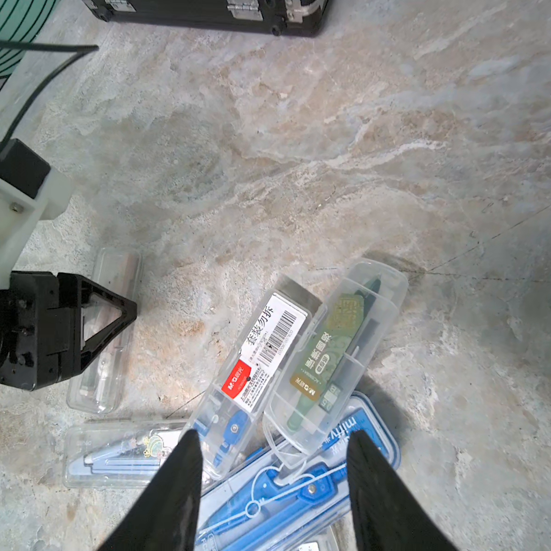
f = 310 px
<question>Which of the barcode label at (271, 337) or the black briefcase at (280, 24) is nearest the gripper's fingertips?</question>
<answer>barcode label</answer>
<question>How far would the fingers have to move in a straight line to touch the blue case at (259, 511) (cm)? Digits only.</question>
<answer>14.5</answer>
